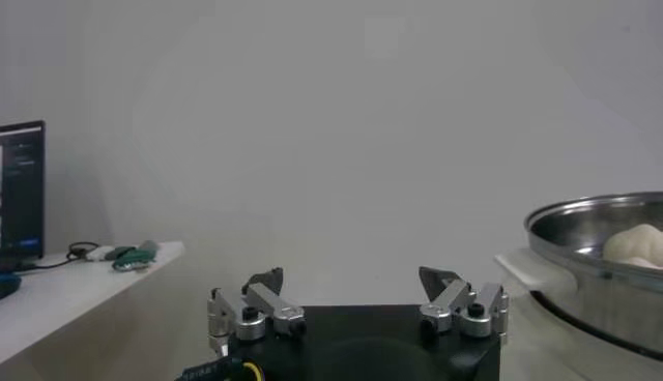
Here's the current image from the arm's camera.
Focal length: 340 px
How long would the smooth white plastic handle be if I held it up to a ruler?
Answer: roughly 76 mm
